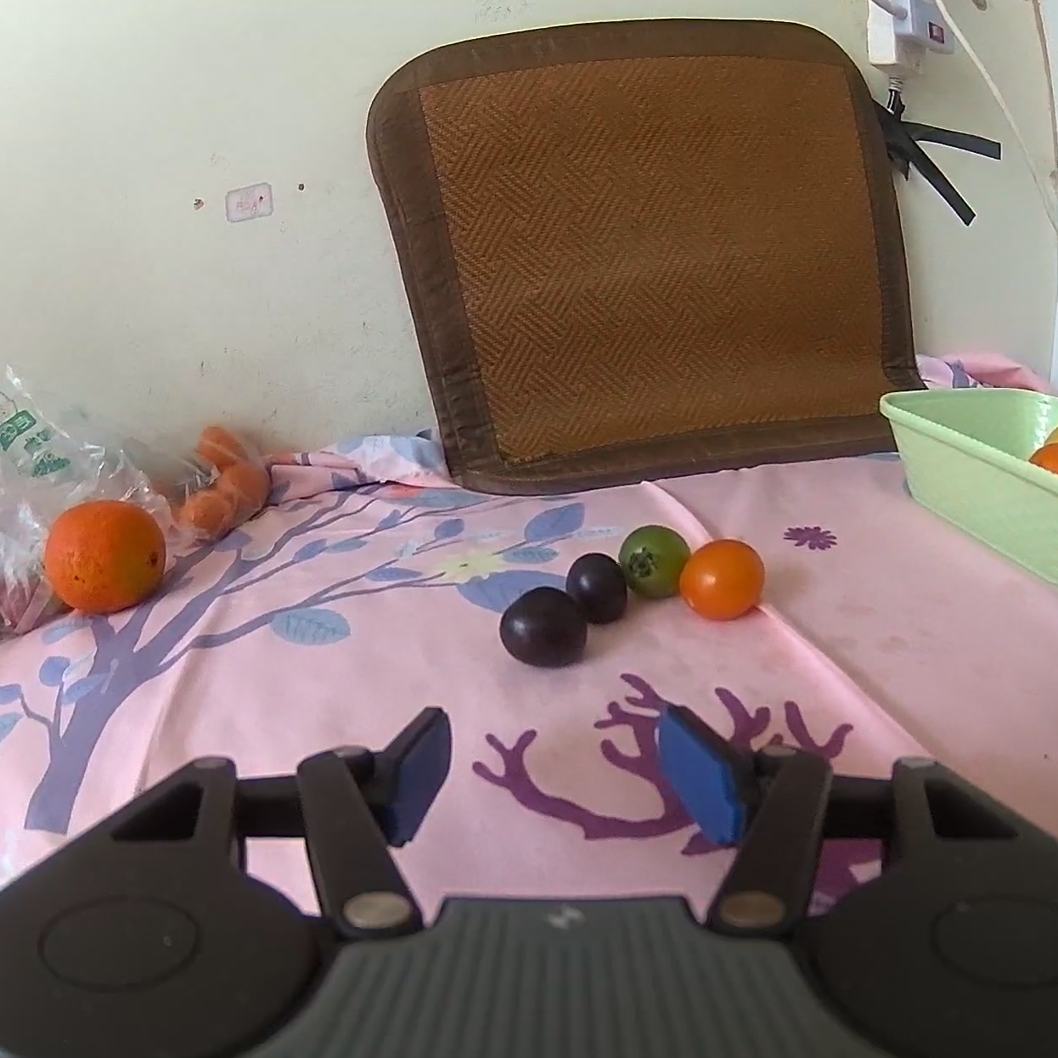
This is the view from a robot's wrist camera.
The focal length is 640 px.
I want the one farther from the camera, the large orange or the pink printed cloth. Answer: the large orange
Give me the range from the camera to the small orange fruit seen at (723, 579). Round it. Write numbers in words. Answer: twenty-two centimetres
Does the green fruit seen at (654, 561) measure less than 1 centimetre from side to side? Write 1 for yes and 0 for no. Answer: 0
